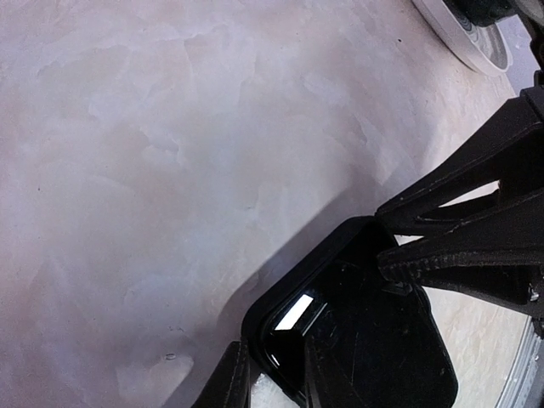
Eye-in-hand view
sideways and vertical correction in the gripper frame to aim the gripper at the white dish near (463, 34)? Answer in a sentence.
Move the gripper 14.8 centimetres to the right and 12.9 centimetres up.
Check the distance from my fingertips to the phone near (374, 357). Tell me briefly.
approx 4.6 centimetres
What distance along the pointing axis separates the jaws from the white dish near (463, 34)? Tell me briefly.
15.2 centimetres ahead.
